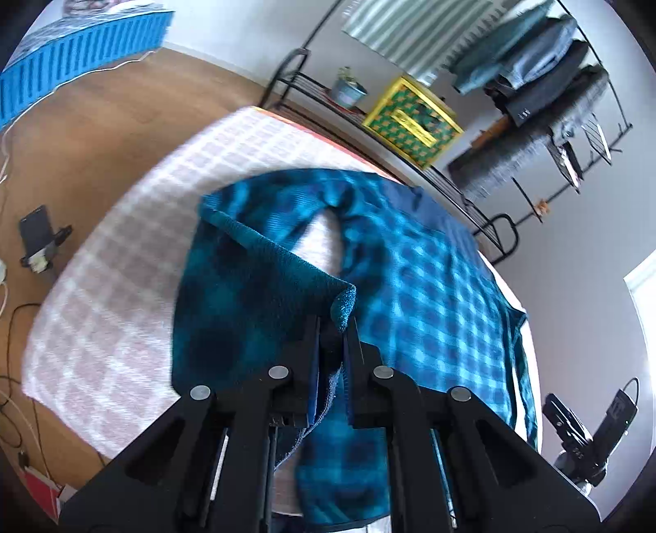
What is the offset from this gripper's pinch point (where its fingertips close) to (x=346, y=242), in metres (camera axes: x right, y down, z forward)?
(0.025, -0.061, 0.238)

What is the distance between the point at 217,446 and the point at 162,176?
356 mm

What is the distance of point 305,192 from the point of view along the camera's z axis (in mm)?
352

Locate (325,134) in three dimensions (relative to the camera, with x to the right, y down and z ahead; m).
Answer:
(-0.019, -0.623, 1.155)

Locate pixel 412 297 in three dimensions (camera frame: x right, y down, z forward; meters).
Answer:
(0.126, 0.057, 0.370)

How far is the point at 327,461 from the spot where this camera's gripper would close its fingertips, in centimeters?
16.8

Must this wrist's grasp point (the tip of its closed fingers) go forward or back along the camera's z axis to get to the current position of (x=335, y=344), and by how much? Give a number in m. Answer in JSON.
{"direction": "back", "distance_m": 0.030}

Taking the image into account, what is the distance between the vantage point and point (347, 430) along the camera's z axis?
0.709ft

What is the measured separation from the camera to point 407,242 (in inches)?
17.19

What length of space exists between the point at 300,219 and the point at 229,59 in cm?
155.6

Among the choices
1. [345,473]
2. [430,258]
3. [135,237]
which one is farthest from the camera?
[430,258]

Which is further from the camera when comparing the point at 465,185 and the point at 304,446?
the point at 465,185

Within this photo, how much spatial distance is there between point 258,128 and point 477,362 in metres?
0.608

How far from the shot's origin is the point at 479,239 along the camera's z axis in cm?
166.2

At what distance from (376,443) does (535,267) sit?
1.744 m

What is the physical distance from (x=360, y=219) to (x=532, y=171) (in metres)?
1.674

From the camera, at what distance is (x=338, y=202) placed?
390 millimetres

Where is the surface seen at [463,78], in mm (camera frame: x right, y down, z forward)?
(440, -598, 592)

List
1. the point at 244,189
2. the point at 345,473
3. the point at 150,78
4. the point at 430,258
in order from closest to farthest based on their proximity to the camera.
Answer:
1. the point at 345,473
2. the point at 244,189
3. the point at 430,258
4. the point at 150,78

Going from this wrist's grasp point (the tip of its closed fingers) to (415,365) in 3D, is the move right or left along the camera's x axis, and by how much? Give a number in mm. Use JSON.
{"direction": "right", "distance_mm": 112}

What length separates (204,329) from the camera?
7.40 inches

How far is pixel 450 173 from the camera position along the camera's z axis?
96.8 centimetres

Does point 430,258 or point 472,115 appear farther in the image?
point 472,115

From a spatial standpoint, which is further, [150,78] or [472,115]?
[472,115]

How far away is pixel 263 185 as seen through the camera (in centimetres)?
33.2

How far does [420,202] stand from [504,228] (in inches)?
47.69

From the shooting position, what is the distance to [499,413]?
32.7cm
